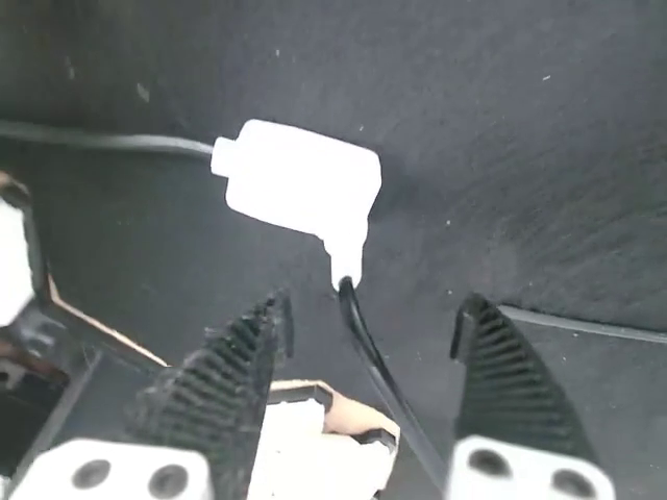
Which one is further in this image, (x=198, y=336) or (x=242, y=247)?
(x=198, y=336)

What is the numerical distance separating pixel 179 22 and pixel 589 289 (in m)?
0.18

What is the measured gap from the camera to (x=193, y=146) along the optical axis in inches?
6.67

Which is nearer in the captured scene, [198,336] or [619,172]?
[619,172]

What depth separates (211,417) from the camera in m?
0.09

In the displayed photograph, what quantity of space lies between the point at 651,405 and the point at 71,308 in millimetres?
295

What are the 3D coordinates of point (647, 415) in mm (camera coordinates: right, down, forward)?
(169, 91, 250)

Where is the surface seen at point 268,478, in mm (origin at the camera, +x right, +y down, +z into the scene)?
(-33, 130, 262)

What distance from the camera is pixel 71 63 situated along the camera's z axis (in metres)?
0.15

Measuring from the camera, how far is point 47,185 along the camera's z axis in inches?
7.24

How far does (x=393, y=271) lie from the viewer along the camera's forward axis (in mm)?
199

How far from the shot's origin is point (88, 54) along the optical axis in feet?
0.50

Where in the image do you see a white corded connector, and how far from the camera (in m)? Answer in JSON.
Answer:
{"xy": [297, 188], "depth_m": 0.156}

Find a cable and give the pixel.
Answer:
(365, 345)

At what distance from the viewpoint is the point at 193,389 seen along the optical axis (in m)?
0.09

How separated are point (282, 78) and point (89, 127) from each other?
0.238 ft

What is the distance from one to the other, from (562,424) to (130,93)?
0.16 m

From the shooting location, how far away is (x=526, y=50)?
0.475ft

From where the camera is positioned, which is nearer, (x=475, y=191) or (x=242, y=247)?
(x=475, y=191)
